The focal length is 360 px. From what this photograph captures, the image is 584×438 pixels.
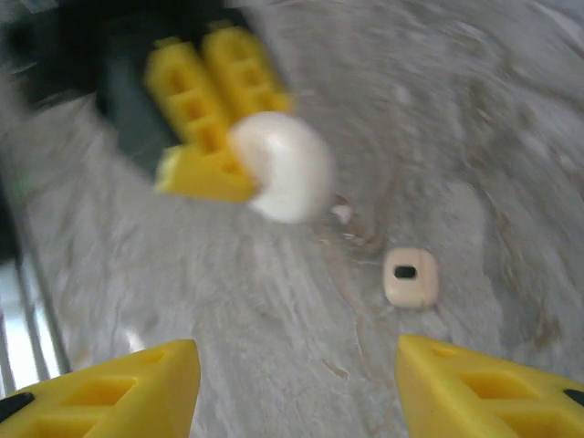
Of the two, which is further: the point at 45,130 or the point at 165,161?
the point at 45,130

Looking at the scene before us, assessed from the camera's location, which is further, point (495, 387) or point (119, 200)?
point (119, 200)

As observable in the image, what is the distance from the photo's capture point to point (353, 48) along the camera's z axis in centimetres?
47.9

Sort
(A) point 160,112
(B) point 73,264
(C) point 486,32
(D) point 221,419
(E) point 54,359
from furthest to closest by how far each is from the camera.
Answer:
(C) point 486,32 > (B) point 73,264 > (E) point 54,359 > (D) point 221,419 > (A) point 160,112

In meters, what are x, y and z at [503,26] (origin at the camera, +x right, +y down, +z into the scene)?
(0.277, -0.254, 0.467)

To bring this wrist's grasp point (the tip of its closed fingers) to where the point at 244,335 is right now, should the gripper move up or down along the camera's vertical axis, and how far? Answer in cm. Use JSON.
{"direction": "down", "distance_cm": 6.8}

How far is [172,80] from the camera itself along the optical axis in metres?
0.13

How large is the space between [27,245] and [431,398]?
1.481ft

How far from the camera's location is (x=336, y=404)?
0.28 meters

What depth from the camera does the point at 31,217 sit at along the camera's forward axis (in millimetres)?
406

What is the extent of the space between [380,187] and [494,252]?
122mm

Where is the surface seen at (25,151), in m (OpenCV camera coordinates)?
(-0.350, -0.088, 0.459)

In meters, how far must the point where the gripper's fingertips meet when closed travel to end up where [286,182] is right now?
0.07

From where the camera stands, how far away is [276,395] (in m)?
0.29

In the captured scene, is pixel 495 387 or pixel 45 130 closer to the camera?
pixel 495 387

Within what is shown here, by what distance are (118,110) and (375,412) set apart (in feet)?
0.89

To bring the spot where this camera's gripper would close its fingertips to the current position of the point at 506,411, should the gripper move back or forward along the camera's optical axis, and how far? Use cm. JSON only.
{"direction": "back", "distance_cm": 3.6}

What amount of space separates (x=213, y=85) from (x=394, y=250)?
22.6 centimetres

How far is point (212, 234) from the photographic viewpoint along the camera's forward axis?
14.50 inches

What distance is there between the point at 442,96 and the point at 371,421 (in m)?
0.36

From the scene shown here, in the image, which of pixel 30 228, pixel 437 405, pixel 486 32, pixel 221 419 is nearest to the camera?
pixel 437 405

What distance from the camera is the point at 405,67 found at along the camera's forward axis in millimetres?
451

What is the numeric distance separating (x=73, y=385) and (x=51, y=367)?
1.083 feet

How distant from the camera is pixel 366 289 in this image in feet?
1.06

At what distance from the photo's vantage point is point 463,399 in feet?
0.20

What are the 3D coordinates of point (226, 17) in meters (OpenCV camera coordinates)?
(-0.029, -0.086, 0.151)

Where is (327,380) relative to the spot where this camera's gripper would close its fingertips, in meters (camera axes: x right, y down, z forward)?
(0.026, 0.098, 0.198)
